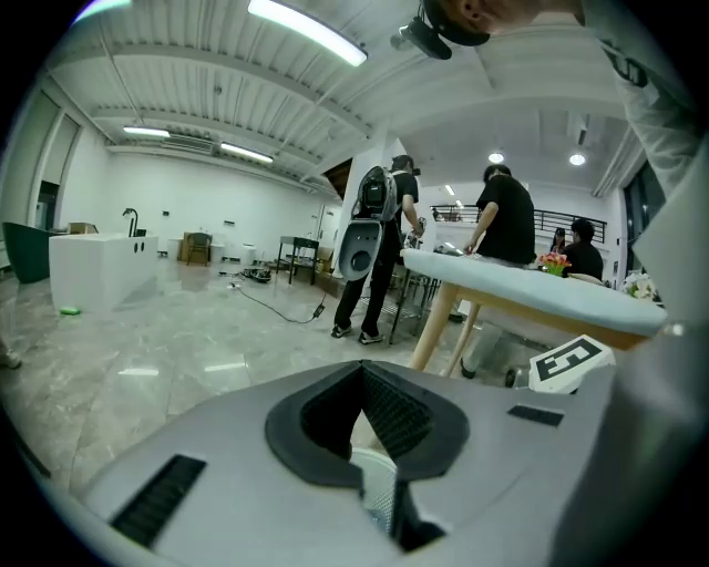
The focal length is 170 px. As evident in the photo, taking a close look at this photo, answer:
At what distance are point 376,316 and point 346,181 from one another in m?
3.629

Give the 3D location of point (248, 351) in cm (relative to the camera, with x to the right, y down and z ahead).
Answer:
(-68.6, 45.9, 89.1)

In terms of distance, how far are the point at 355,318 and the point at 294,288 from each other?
4.223 feet

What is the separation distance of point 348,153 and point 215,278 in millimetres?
3182

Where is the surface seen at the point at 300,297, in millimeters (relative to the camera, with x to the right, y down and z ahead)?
(-792, 258, 2234)

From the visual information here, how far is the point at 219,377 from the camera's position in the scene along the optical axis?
619 millimetres

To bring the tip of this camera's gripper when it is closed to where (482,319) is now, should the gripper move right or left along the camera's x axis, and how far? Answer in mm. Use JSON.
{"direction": "right", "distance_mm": 725}

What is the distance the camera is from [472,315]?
0.800m

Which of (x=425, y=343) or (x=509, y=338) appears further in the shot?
(x=509, y=338)

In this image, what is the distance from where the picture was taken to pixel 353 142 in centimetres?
246.1

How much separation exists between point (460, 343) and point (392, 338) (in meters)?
0.660

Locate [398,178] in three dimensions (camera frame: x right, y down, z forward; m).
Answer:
(0.308, -0.768, 1.153)

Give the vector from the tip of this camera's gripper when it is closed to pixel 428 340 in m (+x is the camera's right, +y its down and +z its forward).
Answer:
(0.180, 0.113, 0.304)

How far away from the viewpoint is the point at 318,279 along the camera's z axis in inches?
118.75

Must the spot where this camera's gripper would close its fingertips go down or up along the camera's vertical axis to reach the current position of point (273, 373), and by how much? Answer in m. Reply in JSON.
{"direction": "down", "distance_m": 0.460}

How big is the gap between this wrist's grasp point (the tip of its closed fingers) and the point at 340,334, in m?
1.325

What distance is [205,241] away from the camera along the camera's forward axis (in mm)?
2855

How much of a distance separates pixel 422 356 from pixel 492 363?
4.341ft

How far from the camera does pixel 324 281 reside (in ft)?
9.380

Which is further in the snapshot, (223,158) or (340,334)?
(223,158)

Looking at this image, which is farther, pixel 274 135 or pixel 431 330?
pixel 274 135

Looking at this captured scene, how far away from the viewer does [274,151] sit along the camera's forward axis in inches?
113.56

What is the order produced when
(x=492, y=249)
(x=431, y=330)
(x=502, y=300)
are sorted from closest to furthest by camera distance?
(x=502, y=300) → (x=431, y=330) → (x=492, y=249)

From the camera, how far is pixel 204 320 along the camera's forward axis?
1.030m

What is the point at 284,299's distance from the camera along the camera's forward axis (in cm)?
201.6

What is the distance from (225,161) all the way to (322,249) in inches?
134.91

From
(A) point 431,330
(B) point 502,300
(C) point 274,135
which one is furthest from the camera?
(C) point 274,135
